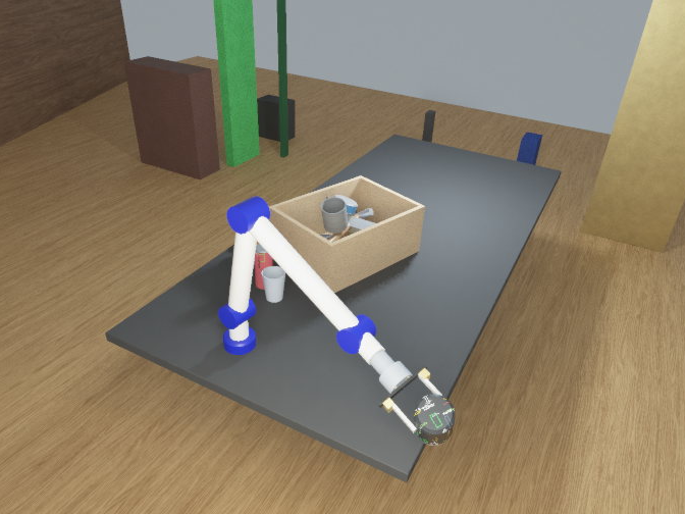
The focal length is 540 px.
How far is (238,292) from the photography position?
1254 mm

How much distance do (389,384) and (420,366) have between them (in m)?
0.265

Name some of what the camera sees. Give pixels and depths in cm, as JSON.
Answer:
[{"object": "jar", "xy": [434, 419], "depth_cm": 101.4}, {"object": "cup", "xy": [273, 283], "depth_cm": 149.5}, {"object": "mug", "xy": [334, 219], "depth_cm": 165.4}]

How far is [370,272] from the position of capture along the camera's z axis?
1.673m

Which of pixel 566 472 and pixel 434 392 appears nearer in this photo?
pixel 434 392

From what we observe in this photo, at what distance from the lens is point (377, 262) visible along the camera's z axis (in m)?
1.675

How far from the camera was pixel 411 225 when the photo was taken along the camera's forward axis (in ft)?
5.631

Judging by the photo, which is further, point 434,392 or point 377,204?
point 377,204

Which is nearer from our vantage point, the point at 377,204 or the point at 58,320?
the point at 377,204

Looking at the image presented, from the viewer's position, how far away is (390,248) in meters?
1.692

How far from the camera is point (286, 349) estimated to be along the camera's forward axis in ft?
4.521

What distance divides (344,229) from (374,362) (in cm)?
64.9

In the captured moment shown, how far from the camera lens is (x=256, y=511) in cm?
177.3

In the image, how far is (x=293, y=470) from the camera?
1.907m

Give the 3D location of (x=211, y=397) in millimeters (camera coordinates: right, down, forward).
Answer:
(-529, 567, 2183)

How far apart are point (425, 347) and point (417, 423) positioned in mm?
399

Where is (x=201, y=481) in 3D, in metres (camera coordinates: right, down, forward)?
(-0.485, 0.774, 1.859)

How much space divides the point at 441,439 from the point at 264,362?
19.51 inches
